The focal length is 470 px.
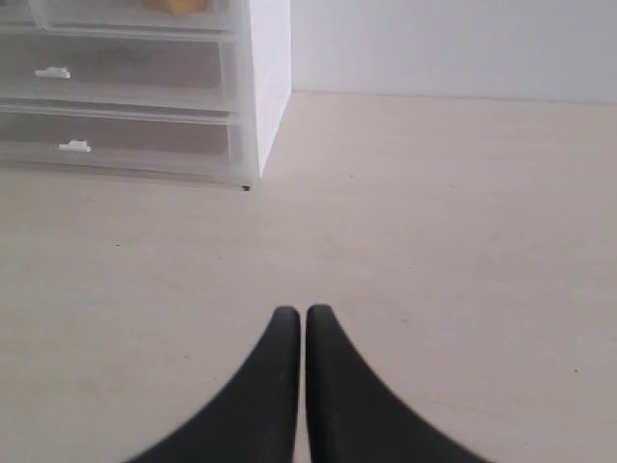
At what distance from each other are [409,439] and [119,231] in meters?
0.398

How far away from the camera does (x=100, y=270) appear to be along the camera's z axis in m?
0.380

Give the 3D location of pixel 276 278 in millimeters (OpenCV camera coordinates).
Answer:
(-24, 53, 378)

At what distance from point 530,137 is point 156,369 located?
50.2 cm

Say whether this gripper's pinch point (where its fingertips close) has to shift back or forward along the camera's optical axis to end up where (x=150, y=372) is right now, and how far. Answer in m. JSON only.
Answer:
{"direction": "forward", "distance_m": 0.185}

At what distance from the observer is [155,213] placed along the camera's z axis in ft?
1.455

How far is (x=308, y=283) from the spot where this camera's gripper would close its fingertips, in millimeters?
255

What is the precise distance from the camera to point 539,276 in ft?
1.262

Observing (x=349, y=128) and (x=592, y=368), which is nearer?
(x=592, y=368)

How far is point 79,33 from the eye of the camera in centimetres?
40.8

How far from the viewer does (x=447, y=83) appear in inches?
26.13

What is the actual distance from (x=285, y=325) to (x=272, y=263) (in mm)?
291

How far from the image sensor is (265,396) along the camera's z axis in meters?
0.076

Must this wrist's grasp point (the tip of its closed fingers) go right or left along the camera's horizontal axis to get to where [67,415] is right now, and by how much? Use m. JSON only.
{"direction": "left", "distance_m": 0.140}

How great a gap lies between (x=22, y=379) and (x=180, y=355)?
0.096m

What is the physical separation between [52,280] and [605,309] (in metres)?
0.419

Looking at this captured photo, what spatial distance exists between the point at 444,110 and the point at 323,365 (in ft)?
2.014

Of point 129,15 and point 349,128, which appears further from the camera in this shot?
point 349,128

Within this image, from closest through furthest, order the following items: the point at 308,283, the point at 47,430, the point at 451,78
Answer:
the point at 47,430
the point at 308,283
the point at 451,78

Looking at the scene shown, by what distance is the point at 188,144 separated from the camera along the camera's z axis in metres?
0.470

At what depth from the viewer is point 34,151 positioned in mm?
484

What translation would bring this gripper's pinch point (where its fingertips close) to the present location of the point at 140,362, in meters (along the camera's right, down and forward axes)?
(-0.108, 0.066, 0.192)

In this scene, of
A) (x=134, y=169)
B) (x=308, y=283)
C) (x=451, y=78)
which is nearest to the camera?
(x=308, y=283)

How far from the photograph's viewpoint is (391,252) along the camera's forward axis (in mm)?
405

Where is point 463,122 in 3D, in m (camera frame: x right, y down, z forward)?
(0.202, -0.115, 0.616)

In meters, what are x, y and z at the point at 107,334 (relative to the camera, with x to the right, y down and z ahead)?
(-0.137, 0.084, 0.329)

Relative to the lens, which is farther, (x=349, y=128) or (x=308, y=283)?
(x=349, y=128)
